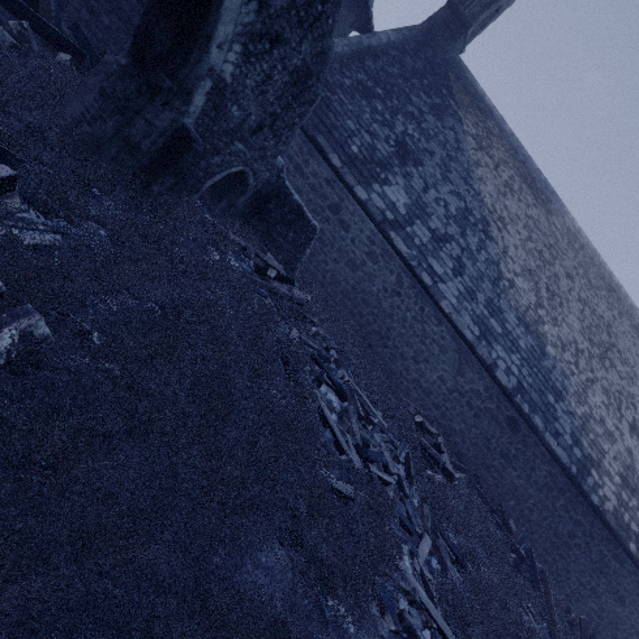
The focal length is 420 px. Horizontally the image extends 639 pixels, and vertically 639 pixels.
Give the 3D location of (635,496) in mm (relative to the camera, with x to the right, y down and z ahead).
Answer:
(10448, 5840, 12911)

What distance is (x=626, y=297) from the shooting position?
55.5ft

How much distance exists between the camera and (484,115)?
1644 cm

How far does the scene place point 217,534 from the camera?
343 centimetres

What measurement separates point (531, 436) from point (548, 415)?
86cm

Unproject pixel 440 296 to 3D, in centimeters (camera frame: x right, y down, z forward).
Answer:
(352, -62, 1202)

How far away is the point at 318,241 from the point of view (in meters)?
12.6

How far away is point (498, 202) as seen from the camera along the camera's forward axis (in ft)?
48.8

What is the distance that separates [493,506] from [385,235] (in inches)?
338

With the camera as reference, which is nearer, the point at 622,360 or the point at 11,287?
the point at 11,287

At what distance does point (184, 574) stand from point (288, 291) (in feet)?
23.5

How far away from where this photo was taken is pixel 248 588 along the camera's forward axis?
10.7ft

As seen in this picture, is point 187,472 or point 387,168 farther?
point 387,168

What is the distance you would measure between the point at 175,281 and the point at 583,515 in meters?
13.8

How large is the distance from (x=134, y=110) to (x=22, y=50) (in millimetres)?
3101

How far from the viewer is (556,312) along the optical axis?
562 inches

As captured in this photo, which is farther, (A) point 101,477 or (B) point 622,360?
(B) point 622,360

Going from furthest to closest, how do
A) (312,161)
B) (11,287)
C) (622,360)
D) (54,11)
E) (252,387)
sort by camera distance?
(622,360), (312,161), (54,11), (252,387), (11,287)

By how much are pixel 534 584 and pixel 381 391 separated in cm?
649

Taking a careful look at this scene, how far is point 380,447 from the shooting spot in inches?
316

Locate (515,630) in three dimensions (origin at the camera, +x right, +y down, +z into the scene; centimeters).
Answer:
(368, 582, 722)

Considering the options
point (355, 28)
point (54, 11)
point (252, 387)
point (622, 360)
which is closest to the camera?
point (252, 387)

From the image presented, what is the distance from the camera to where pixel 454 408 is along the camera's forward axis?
1253 centimetres
